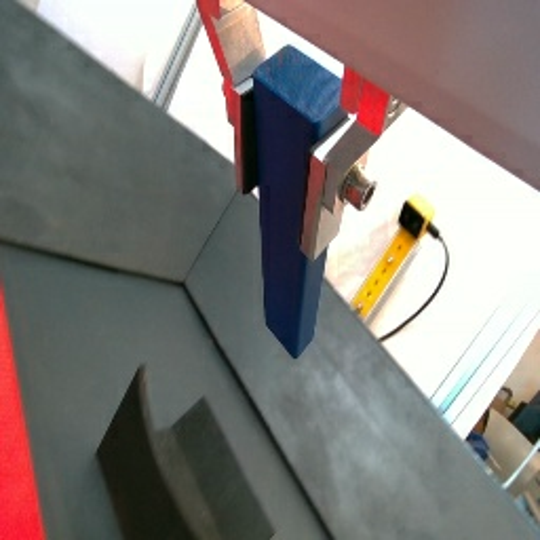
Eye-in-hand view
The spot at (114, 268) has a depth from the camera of 45.7 cm.
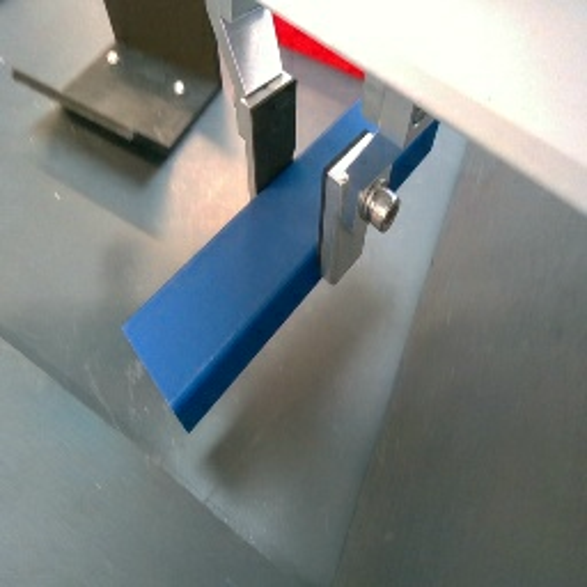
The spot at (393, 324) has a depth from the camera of 22.0 cm.
